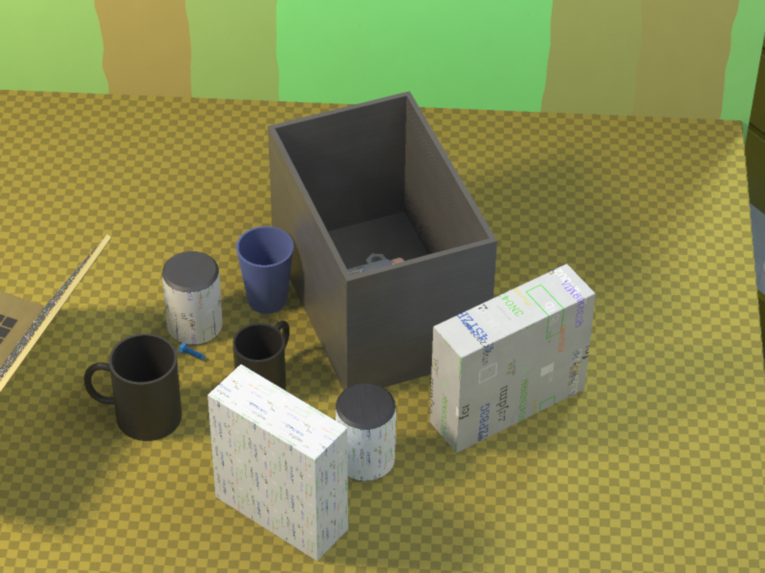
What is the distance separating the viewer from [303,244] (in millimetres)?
2838

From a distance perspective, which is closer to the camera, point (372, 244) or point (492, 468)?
point (492, 468)

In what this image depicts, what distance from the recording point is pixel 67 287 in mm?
2701

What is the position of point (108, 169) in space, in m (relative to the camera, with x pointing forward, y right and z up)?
(3.117, -0.392, 0.168)

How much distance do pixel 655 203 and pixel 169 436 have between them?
30.91 inches

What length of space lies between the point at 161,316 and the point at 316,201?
0.265m

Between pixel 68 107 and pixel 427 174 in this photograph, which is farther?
pixel 68 107

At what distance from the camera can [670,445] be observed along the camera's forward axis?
2.776m

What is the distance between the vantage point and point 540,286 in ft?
8.905

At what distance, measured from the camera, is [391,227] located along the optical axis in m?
3.037

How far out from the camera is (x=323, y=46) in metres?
3.140

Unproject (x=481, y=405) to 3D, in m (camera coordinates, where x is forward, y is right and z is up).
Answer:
(2.724, 0.124, -0.149)

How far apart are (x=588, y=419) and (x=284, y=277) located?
442mm

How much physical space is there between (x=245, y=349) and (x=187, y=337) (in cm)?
9.5

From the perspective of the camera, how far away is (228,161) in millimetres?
3130

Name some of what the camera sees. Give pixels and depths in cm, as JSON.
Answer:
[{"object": "mug", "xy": [263, 350], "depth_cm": 283.4}]

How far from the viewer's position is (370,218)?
3044 mm
